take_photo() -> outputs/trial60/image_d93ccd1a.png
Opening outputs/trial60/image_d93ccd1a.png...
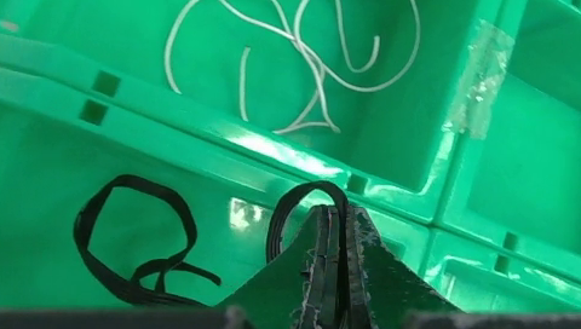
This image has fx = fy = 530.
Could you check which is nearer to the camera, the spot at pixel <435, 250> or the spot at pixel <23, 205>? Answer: The spot at pixel <435, 250>
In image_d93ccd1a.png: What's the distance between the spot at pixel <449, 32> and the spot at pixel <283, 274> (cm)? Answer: 15.6 centimetres
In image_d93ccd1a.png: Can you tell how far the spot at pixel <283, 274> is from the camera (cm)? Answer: 9.4 centimetres
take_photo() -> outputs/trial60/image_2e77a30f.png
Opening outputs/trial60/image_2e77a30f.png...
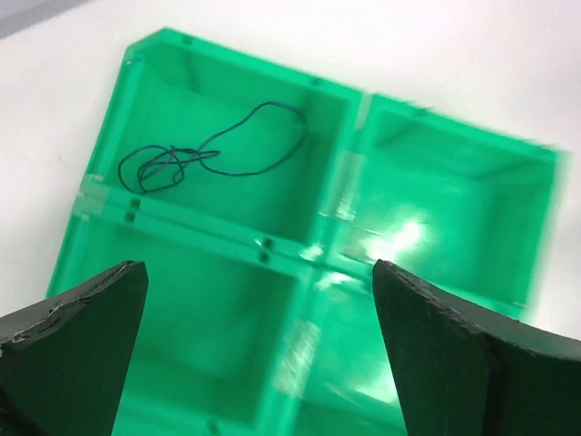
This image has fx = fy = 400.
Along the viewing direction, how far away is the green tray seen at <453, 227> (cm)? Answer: 34.8 centimetres
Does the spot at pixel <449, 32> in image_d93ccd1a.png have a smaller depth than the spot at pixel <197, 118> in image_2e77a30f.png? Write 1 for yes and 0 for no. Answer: 1
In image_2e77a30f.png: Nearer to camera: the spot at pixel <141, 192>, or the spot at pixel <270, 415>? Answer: The spot at pixel <270, 415>
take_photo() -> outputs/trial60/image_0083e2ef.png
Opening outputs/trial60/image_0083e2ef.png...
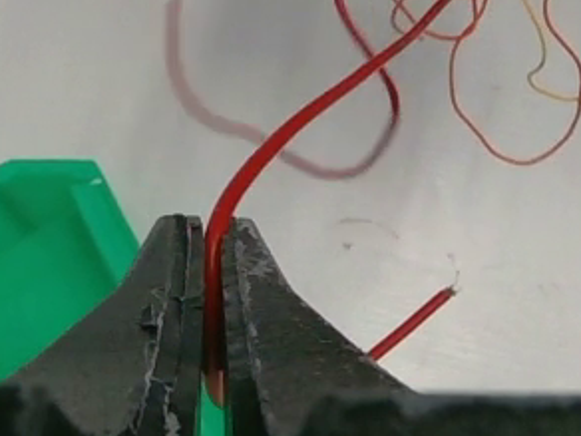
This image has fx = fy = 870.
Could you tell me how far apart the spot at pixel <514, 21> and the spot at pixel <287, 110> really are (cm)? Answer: 16.2 centimetres
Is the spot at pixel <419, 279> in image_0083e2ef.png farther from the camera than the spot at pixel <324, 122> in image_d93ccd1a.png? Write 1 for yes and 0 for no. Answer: 1
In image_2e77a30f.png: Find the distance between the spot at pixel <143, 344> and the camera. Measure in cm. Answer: 30.5 centimetres
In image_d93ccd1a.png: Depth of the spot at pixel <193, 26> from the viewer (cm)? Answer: 24.6 centimetres
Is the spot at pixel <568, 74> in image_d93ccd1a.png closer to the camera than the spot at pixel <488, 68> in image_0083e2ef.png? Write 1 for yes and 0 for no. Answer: 1
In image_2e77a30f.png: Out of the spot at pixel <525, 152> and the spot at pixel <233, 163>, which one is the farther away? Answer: The spot at pixel <233, 163>
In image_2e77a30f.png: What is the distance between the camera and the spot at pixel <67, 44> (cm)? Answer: 32.0 centimetres
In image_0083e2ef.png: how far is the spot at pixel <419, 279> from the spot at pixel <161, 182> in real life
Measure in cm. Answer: 16.7 centimetres
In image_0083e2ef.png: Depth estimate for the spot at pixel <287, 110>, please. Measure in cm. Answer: 55.4 centimetres
